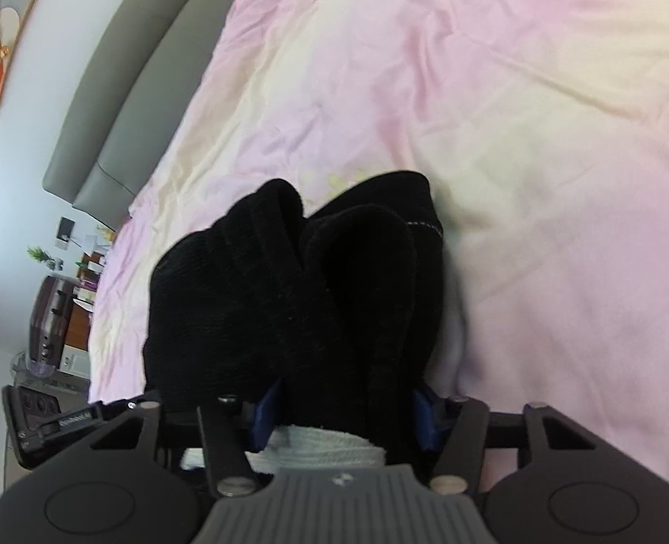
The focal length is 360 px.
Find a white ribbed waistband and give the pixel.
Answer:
[315,449]

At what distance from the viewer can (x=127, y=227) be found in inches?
40.90

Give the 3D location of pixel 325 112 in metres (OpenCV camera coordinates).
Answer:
(-0.009, -0.152, 0.322)

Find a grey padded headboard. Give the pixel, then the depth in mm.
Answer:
[122,98], 1028 mm

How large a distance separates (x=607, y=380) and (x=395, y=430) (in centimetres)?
8.2

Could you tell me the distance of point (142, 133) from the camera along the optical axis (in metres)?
1.087

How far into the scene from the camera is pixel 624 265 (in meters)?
0.109

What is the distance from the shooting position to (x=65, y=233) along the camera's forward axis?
157.8 centimetres

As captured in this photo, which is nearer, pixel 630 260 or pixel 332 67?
pixel 630 260

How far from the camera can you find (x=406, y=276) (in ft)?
0.396

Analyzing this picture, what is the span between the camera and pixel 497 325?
14.5 cm

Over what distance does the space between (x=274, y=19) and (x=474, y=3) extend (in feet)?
1.429

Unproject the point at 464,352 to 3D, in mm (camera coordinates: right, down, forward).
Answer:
(59, 36, 153)

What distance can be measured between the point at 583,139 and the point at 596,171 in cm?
2.1

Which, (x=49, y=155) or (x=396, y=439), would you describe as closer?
(x=396, y=439)

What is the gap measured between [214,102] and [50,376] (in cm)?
301.3

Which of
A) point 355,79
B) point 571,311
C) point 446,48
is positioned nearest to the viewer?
point 571,311

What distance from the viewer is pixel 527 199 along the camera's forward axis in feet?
0.506

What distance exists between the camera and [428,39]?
24.9 cm
